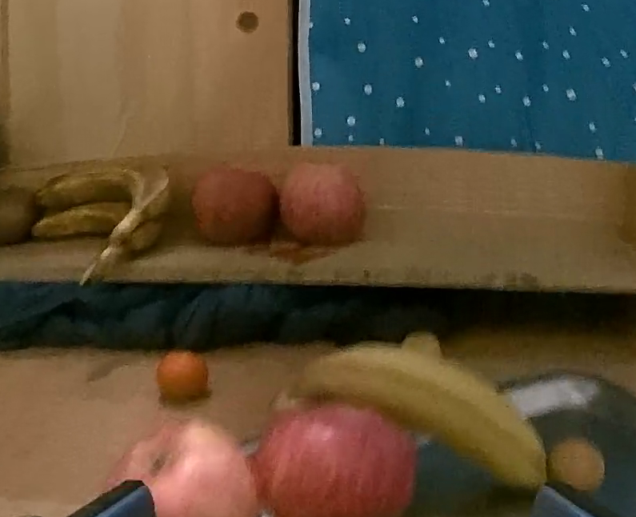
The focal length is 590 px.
(1) Estimate the camera's range to the spot at pixel (334, 476). In m, please.
Solution: 0.211 m
(2) Which is nearest the camera out of the spot at pixel (366, 107) and the spot at pixel (584, 274)?
Solution: The spot at pixel (584, 274)
(3) Compute the depth of the spot at pixel (510, 232) in camera coordinates. In m, please.
Solution: 0.466 m
(4) Find the distance between the spot at pixel (73, 10) and the camera. In m, please.
Solution: 0.501 m
(5) How far does the camera sit from the spot at pixel (424, 406), in m?
Solution: 0.251 m
(6) If I drew a straight line from the spot at pixel (584, 274) to the spot at pixel (510, 232), how long would it be, in m?
Solution: 0.088 m
(7) How much distance separates the camera from the spot at pixel (77, 282), in m?
Solution: 0.426 m
(8) Kindly provide the distance between the spot at pixel (334, 476) and the spot at pixel (77, 282). In m, please.
Solution: 0.294 m
